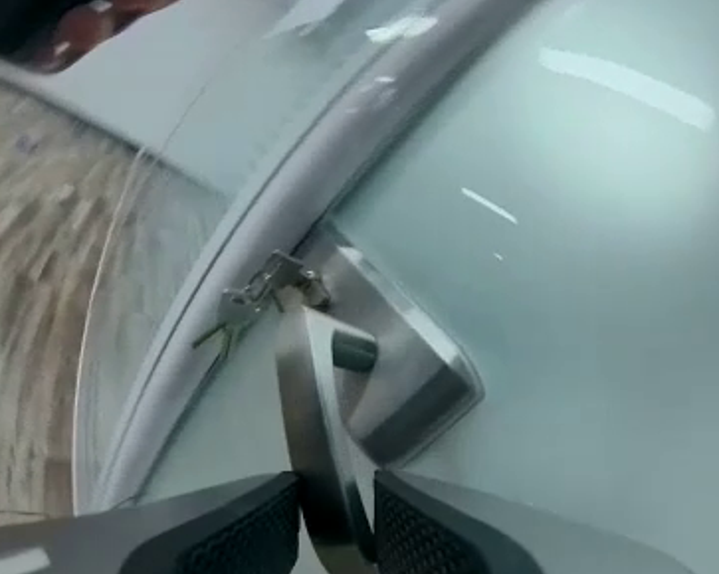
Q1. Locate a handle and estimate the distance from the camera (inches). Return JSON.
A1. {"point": [319, 430], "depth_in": 3.7}

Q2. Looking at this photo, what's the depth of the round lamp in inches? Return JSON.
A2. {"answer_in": null}

